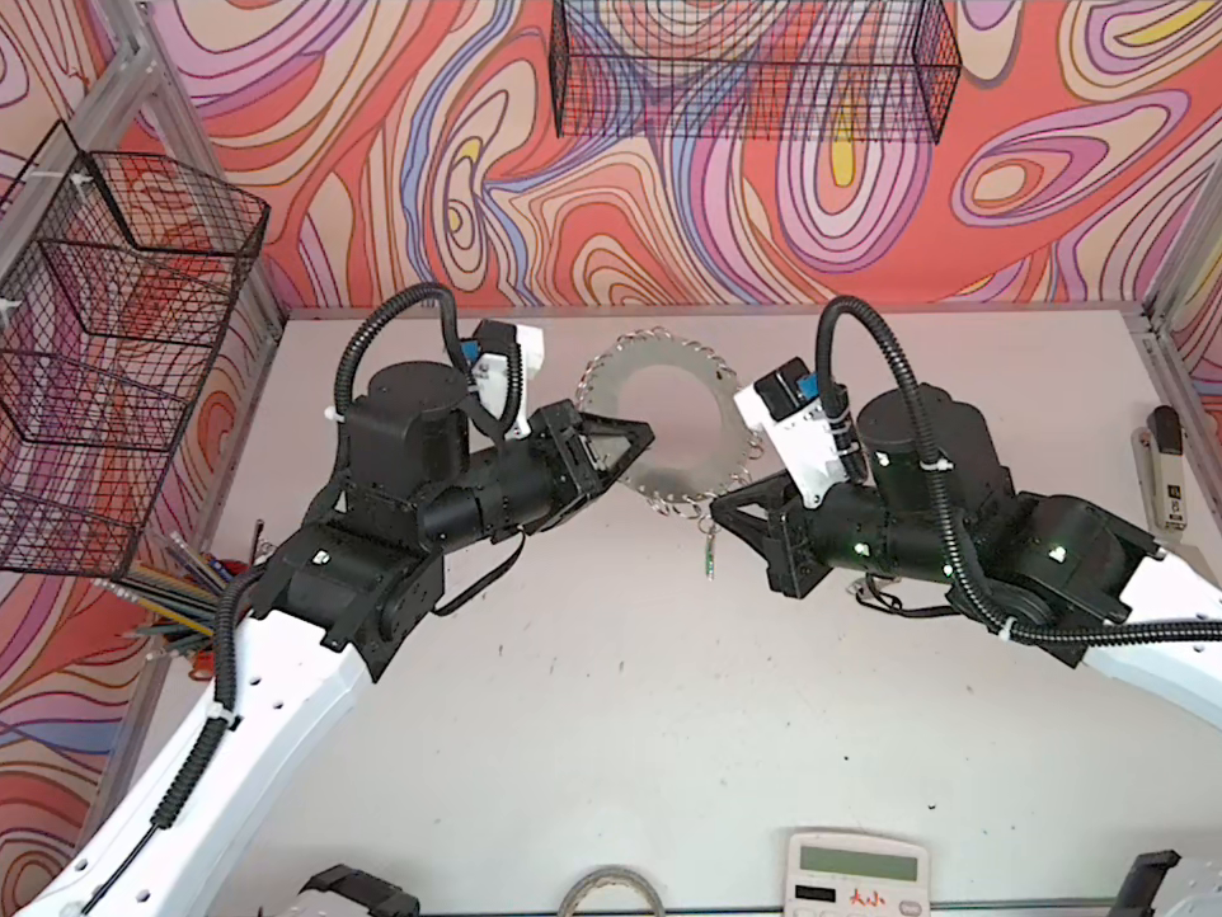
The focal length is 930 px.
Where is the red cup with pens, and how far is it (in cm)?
(192, 596), 85.2 cm
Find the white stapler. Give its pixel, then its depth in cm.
(1166, 471), 103.8 cm
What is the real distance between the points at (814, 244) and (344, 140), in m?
0.59
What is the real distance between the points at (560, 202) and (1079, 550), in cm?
81.7
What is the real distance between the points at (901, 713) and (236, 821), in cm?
62.4
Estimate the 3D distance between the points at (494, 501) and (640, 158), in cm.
64.0
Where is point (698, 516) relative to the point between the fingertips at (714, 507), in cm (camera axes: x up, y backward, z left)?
-0.7, -0.1, 1.2
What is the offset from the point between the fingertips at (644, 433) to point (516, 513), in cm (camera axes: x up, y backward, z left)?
-4.9, 9.0, 8.0
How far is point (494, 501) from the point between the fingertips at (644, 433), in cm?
14.5
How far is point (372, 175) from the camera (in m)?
1.12
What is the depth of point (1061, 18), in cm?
99.7
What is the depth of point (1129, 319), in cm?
126.1
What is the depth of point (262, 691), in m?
0.46
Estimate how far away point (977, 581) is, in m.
0.52
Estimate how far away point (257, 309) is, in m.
1.23
